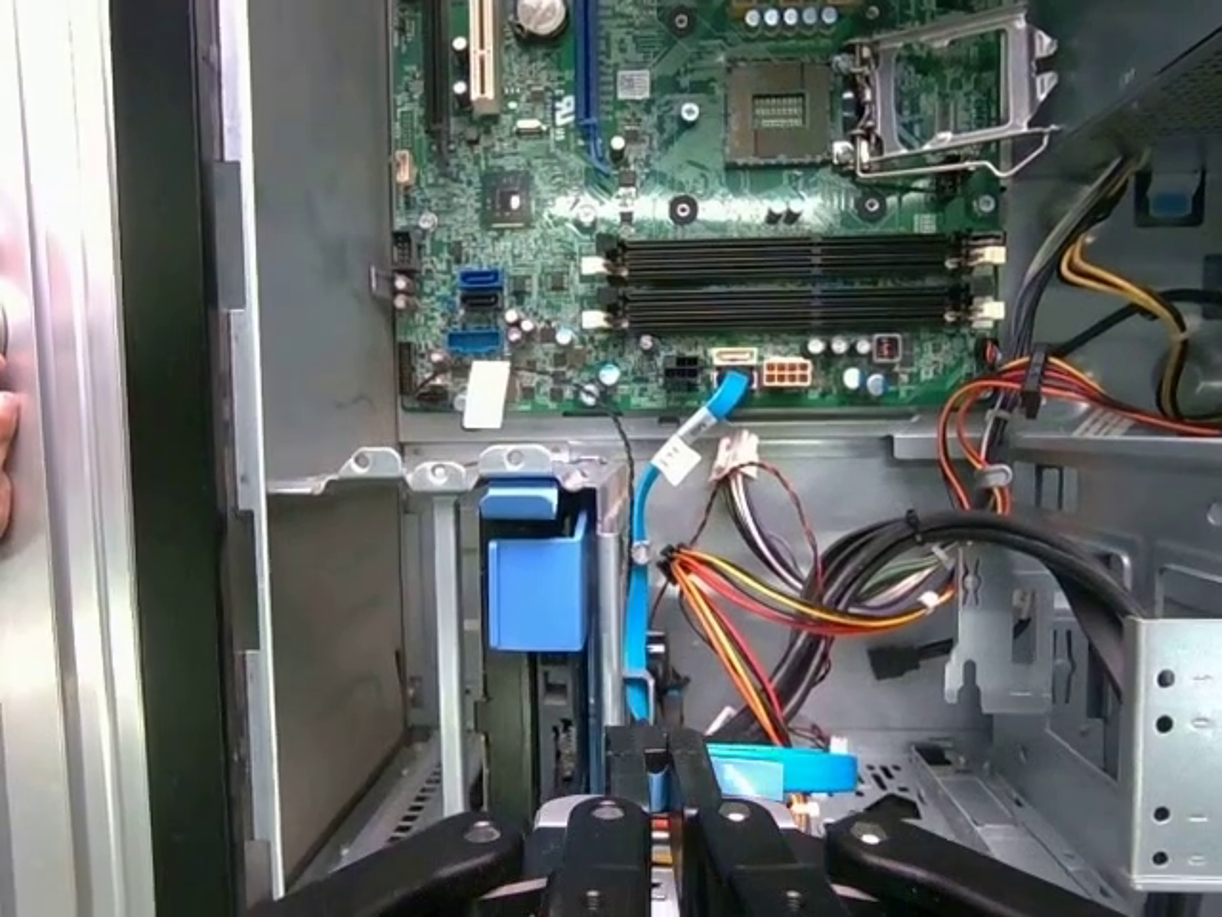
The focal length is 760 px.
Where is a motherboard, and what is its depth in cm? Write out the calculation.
Pixel: (638, 214)
Edge pixels: (394, 207), (1001, 207)
Apparent size = 1001 - 394 = 607 px
True size ≈ 24.7 cm
Depth = focal length × true size / apparent size = 760 × 24.7 / 607 = 30.9 cm
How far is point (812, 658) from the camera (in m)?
0.268
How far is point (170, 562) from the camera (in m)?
0.165
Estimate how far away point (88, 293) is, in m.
0.347
